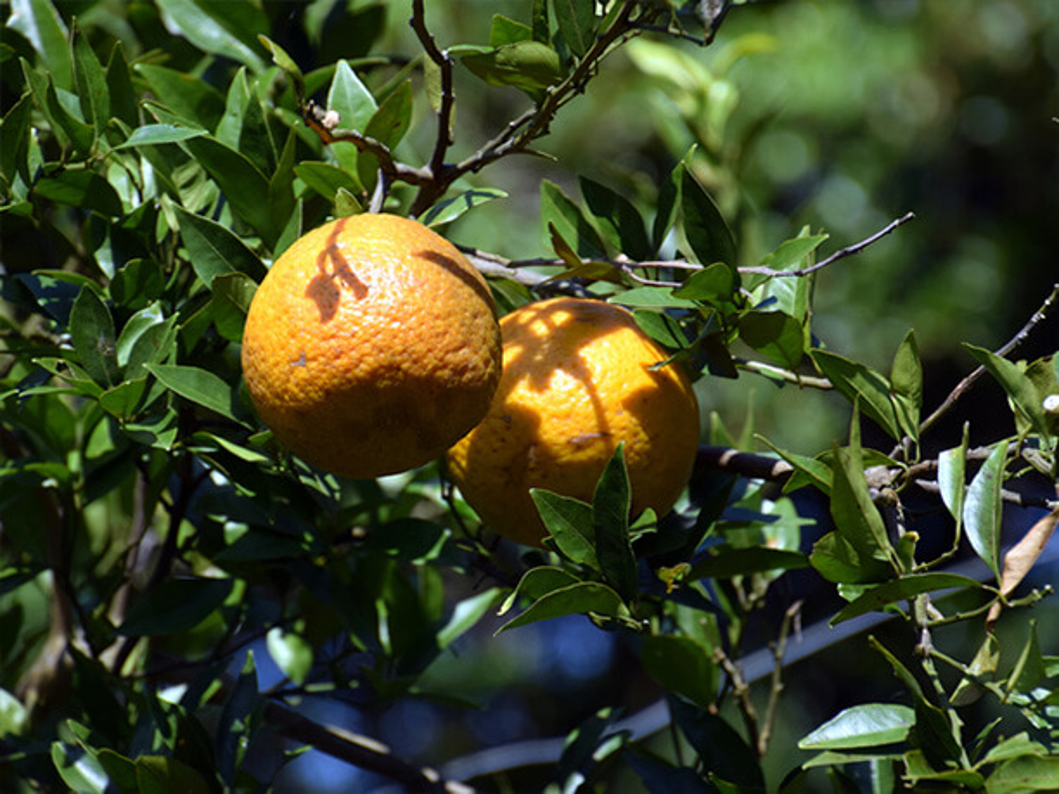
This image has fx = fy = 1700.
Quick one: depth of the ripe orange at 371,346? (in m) Roughly 0.479 m.
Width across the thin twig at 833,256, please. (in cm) The thin twig at 833,256: about 0.2 cm.
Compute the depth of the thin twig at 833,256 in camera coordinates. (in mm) Roughly 514 mm from the viewpoint.
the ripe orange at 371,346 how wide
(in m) 0.074 m
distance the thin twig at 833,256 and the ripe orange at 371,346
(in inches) approx 5.7 in
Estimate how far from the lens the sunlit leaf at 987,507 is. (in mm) Maybe 484 mm.
